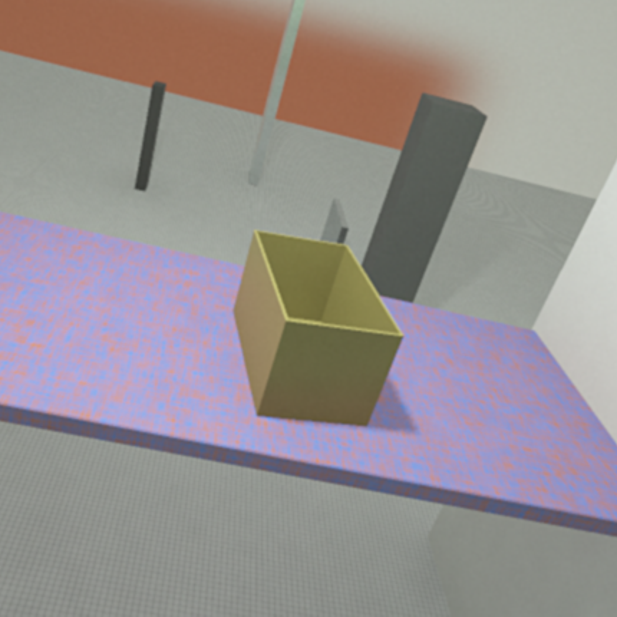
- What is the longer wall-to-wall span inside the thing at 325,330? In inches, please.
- roughly 10.5 in
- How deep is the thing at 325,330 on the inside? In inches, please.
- roughly 6.0 in
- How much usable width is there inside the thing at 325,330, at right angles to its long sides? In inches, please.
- roughly 6.2 in
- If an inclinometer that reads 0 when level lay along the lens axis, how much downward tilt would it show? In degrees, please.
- roughly 27 deg
